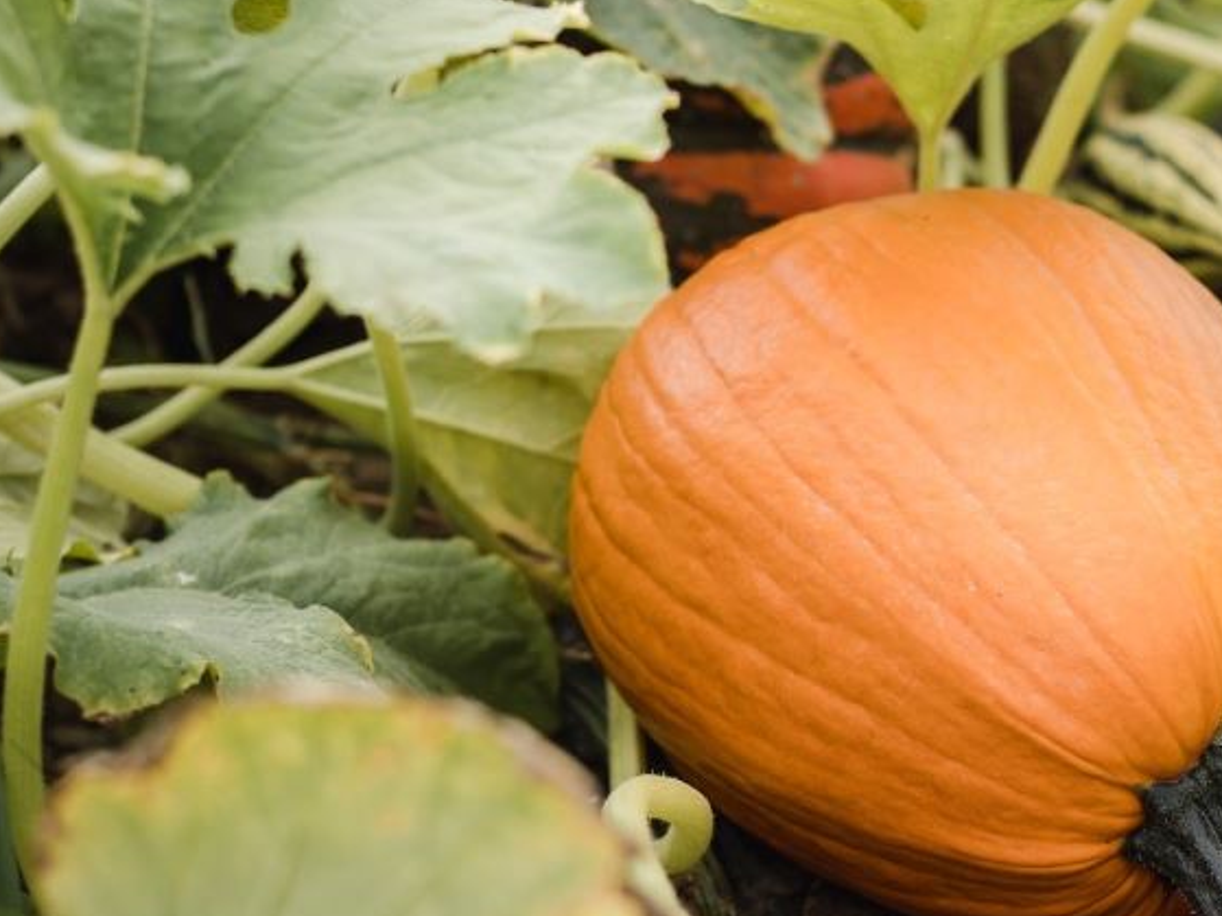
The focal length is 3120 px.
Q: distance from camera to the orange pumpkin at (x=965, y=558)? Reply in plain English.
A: Measured from the camera, the orange pumpkin at (x=965, y=558) is 99.9 centimetres away.
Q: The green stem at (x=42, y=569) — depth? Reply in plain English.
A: The distance between the camera and the green stem at (x=42, y=569) comes out to 92.3 centimetres.
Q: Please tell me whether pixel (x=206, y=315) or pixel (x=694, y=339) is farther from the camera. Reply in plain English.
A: Out of pixel (x=206, y=315) and pixel (x=694, y=339), the one further from the camera is pixel (x=206, y=315).
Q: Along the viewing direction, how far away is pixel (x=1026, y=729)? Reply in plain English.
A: The camera sees pixel (x=1026, y=729) at a depth of 99.0 centimetres.
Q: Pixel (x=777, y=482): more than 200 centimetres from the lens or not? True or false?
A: False.
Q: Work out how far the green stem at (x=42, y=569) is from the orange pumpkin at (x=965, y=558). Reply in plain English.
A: The Euclidean distance from the green stem at (x=42, y=569) to the orange pumpkin at (x=965, y=558) measures 28.7 centimetres.
